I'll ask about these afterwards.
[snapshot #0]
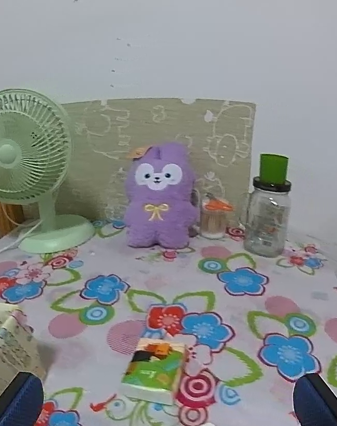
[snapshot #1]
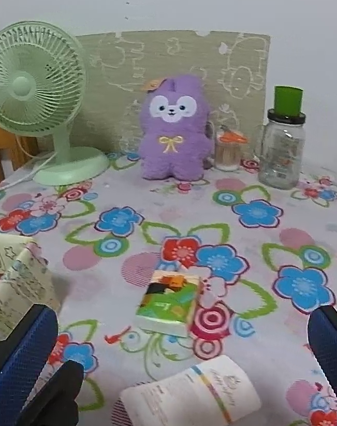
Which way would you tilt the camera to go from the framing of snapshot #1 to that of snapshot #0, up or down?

up

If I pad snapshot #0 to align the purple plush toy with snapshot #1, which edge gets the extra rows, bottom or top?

bottom

